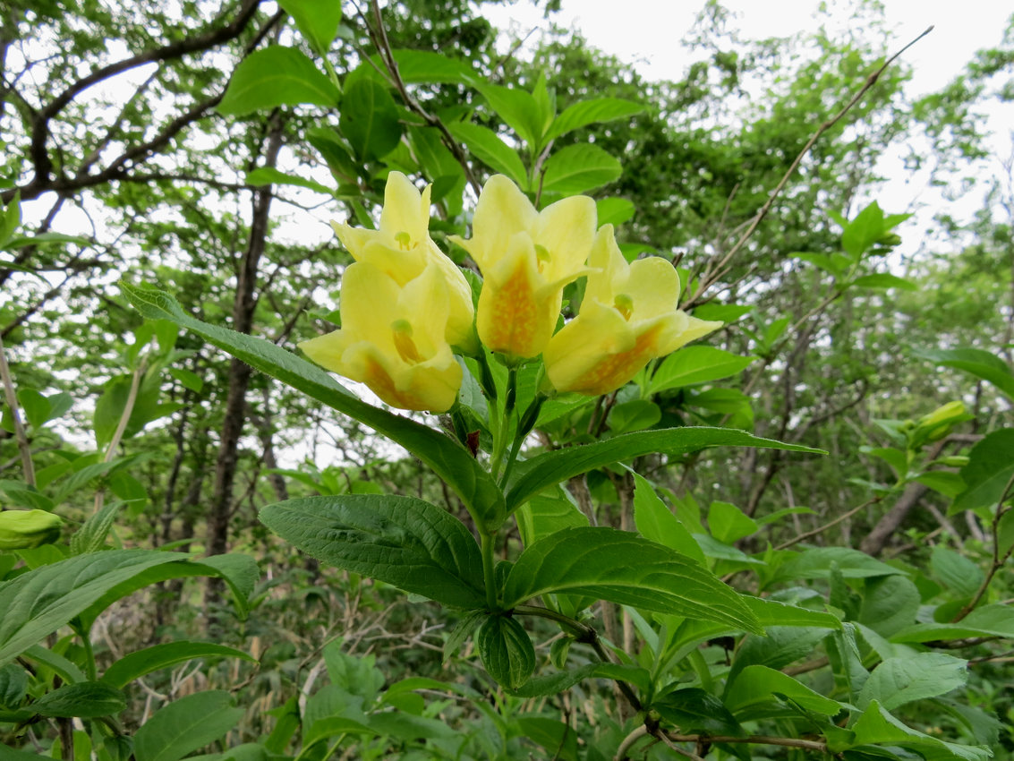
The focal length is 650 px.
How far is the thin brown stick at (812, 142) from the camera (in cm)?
26.8
